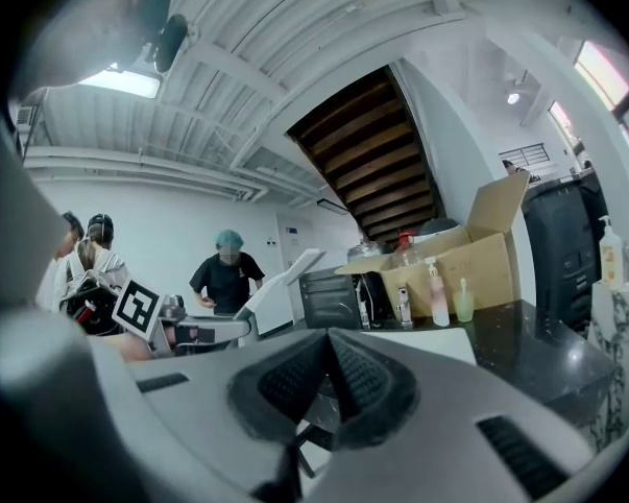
Question: How far back from the lens is the point at (x=264, y=261) (meters)? Return JSON.
Answer: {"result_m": 2.53}

Question: depth check: the point at (x=328, y=109) beyond the point at (x=338, y=307)? Return JSON.
Answer: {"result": true}

Question: In terms of distance from the camera, does the point at (x=233, y=324) exceed the point at (x=223, y=160)? Return JSON.
Answer: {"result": false}

Question: Depth estimate for the point at (x=388, y=193), please. Give it in meters. Return JSON.
Answer: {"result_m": 2.07}

Question: Can you tell how far the point at (x=343, y=182) is from the camera (meters)? Return JSON.
Answer: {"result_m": 2.01}

